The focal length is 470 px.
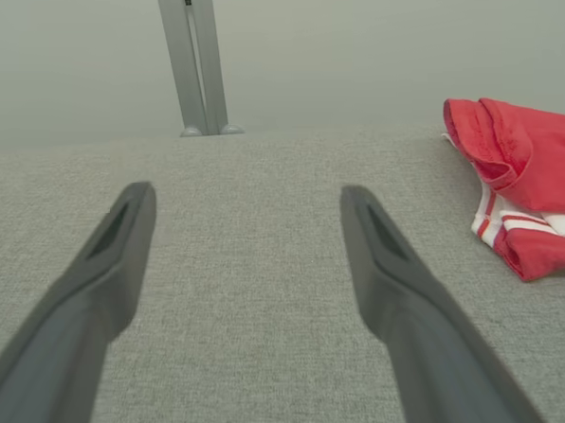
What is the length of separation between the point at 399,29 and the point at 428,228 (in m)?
0.457

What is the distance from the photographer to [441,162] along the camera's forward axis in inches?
14.82

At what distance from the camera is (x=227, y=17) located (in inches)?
25.92

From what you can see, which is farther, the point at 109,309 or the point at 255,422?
the point at 255,422

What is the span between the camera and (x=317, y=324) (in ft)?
0.818

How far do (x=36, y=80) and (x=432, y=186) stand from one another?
2.161 feet

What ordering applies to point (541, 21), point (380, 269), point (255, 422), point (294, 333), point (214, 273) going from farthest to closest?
point (541, 21)
point (214, 273)
point (294, 333)
point (255, 422)
point (380, 269)

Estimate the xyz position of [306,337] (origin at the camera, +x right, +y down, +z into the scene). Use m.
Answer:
(0.011, 0.062, 0.243)

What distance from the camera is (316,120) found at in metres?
0.753

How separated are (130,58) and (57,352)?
71.0cm

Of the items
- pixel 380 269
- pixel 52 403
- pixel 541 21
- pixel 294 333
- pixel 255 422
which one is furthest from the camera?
pixel 541 21

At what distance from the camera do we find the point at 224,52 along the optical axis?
2.266 ft

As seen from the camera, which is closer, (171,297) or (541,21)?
(171,297)

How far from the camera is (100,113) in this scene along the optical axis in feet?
2.461

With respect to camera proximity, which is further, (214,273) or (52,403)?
(214,273)

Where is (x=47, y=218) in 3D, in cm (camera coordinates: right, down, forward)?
(-17.3, 0.6, 33.5)

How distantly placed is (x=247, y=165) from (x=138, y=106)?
16.95 inches

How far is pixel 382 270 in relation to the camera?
0.290 feet

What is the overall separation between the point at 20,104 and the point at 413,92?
0.644 m

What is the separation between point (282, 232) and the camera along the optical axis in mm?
308

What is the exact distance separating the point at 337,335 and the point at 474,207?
0.143 meters

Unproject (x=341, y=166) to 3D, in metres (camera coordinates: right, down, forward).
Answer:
(0.047, -0.036, 0.378)

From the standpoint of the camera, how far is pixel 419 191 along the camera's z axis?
0.341 meters
